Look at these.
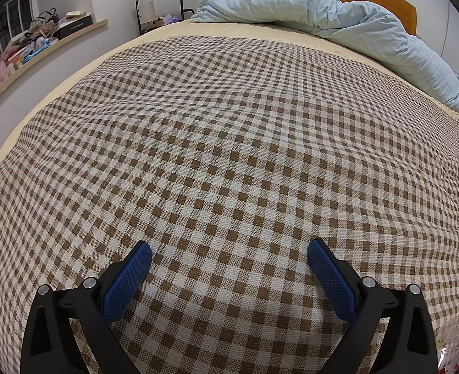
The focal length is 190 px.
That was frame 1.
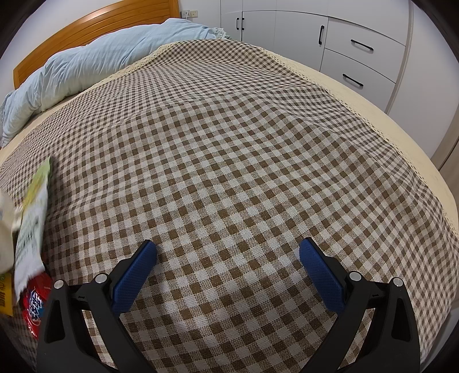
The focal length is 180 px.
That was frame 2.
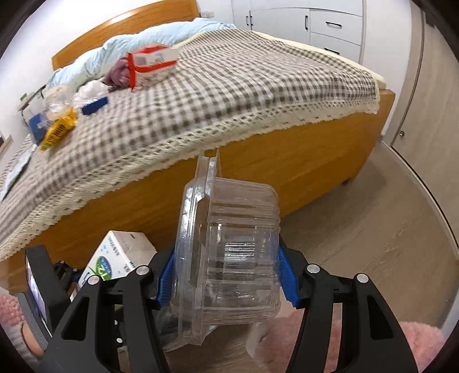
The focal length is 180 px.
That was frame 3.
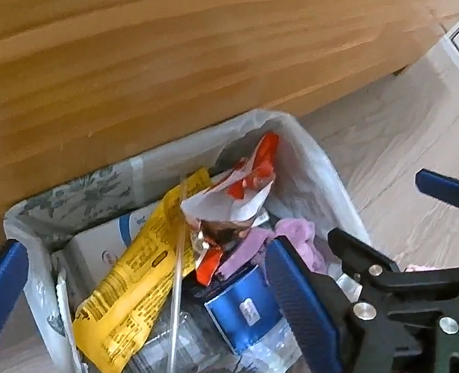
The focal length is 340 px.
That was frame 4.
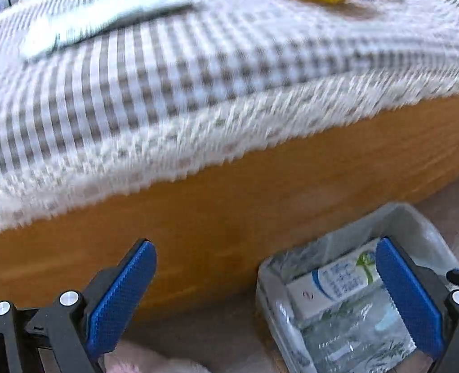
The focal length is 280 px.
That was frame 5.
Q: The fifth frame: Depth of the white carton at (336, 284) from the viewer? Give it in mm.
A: 426 millimeters.
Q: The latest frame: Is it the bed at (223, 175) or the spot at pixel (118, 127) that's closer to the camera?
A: The spot at pixel (118, 127).
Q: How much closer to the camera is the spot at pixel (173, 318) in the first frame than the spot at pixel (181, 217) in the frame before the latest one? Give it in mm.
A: 215 millimeters.
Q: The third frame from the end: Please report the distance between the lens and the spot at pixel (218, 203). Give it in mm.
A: 96 millimeters.
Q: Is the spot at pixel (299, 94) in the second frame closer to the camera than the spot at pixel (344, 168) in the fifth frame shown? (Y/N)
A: Y.
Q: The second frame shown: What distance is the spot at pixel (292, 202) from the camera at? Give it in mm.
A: 121 millimeters.
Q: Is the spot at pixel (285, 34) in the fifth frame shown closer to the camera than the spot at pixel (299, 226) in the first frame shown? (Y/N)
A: N.
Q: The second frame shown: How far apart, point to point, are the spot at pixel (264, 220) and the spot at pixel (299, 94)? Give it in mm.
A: 206 millimeters.
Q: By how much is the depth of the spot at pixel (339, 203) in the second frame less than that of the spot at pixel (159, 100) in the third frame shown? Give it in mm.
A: 85 millimeters.
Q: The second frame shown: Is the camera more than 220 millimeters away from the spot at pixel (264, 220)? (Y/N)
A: N.
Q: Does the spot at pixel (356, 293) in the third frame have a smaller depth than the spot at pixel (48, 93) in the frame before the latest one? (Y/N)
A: Y.
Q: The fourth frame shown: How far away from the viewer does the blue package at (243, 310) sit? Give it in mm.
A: 274 millimeters.
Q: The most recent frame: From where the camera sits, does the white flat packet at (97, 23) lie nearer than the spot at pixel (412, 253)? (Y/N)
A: Y.
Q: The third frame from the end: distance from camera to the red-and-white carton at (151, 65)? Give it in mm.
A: 226 millimeters.
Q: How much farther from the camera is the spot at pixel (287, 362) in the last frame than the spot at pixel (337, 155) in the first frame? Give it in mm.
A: 202 millimeters.
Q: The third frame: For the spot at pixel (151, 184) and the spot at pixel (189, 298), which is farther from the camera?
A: The spot at pixel (151, 184).
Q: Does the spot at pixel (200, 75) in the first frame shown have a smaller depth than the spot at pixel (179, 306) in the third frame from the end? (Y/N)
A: N.
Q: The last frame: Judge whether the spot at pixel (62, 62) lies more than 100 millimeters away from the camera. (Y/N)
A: Y.
